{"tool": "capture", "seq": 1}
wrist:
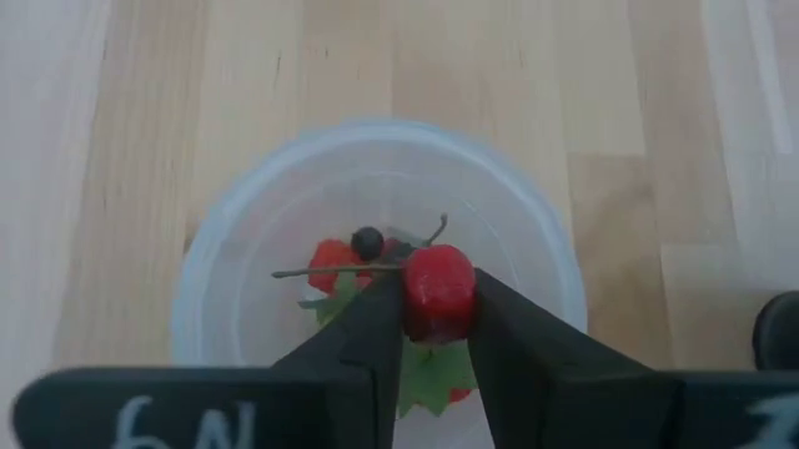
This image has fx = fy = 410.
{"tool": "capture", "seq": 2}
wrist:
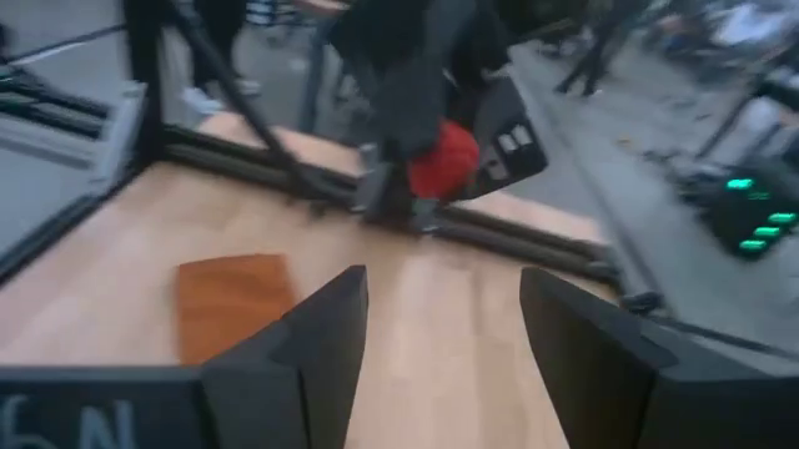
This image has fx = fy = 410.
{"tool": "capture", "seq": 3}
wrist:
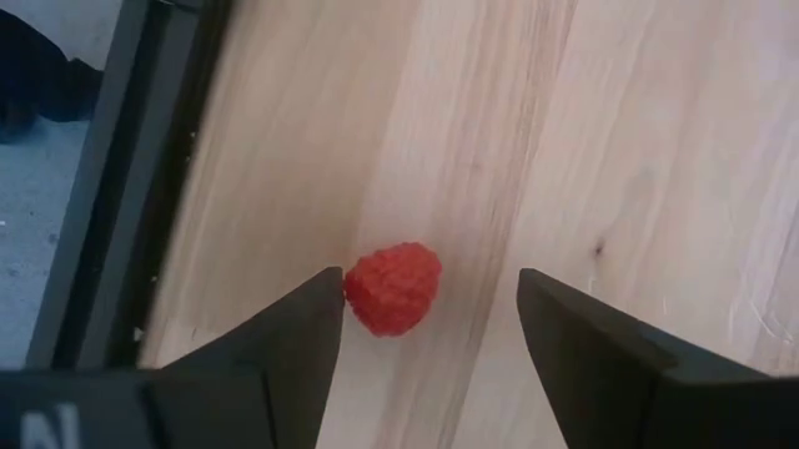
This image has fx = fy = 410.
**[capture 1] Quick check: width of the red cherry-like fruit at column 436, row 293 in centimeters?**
1.5 centimetres

